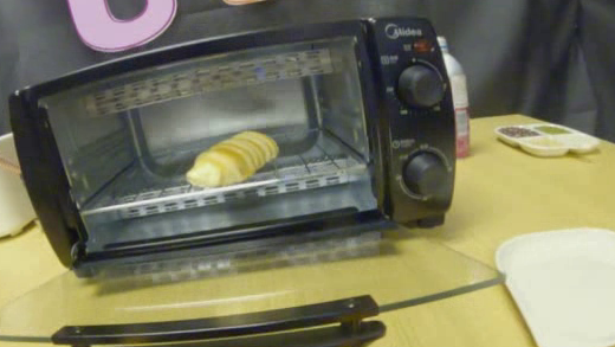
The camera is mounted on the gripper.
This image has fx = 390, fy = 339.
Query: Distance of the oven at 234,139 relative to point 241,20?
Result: 0.506 m
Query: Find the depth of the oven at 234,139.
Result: 0.337 m
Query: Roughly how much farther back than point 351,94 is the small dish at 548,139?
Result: 0.241 m
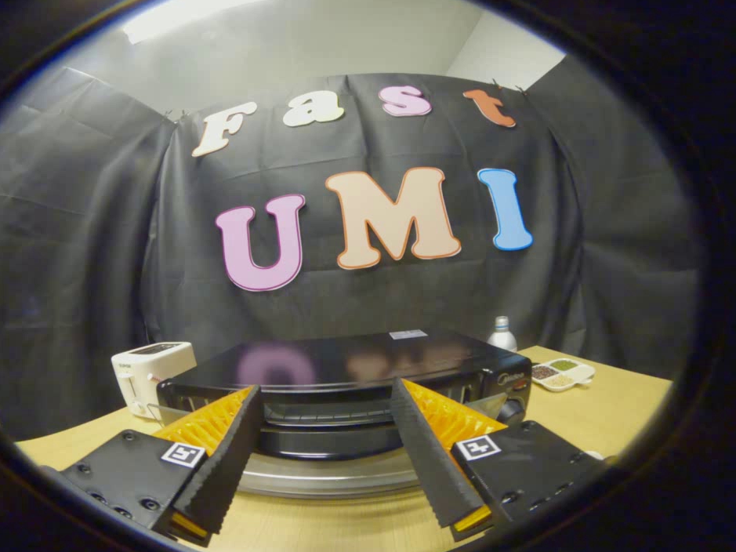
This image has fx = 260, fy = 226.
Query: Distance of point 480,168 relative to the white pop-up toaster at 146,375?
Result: 1.068 m
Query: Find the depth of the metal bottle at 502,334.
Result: 0.430 m
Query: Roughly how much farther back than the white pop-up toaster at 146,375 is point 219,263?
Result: 0.390 m
